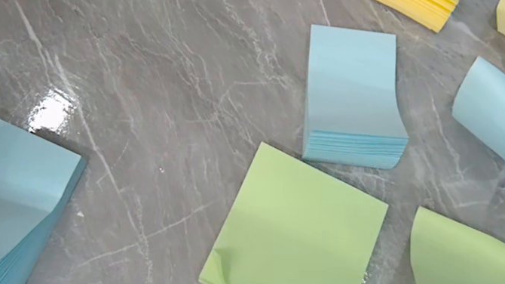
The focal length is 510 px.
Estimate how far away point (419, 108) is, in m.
0.303
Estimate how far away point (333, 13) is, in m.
0.314
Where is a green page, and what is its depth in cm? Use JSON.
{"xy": [295, 243], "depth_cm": 26.2}
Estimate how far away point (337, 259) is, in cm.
26.3
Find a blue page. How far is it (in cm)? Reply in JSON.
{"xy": [496, 111], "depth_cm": 30.0}
